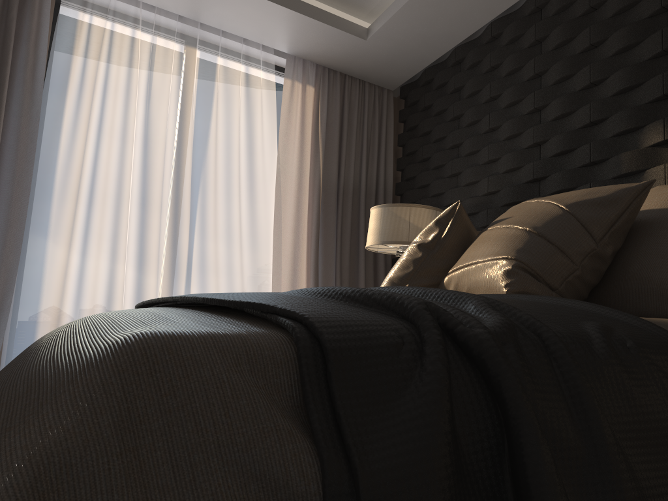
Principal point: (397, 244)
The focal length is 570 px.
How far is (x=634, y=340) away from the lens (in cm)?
75

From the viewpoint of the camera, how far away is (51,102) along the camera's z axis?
3.24 meters

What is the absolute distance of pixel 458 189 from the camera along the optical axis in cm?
374

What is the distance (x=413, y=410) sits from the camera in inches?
20.8

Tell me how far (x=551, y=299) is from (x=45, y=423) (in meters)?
0.79

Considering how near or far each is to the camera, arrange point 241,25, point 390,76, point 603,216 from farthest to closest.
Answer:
point 390,76, point 241,25, point 603,216

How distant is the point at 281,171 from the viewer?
4062 millimetres

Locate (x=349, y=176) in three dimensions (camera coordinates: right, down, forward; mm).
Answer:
(-361, -524, 4403)

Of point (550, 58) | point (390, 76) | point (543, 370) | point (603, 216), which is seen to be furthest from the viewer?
point (390, 76)

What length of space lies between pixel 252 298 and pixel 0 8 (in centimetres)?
337

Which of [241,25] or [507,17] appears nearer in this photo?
[507,17]

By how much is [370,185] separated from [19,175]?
7.64ft

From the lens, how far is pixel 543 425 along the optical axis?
0.59 meters

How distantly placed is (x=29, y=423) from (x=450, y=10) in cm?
350

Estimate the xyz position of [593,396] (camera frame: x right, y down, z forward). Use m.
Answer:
(0.22, 0.17, 0.63)

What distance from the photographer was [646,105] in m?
2.51

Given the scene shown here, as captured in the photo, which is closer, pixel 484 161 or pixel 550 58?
pixel 550 58

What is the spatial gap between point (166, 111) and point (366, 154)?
1.49 metres

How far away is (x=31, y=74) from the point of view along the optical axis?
124 inches

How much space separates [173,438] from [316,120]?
3.97 meters

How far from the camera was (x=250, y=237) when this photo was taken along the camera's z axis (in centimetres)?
394

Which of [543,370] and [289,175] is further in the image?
[289,175]

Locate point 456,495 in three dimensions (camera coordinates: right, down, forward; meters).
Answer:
(0.05, 0.22, 0.51)
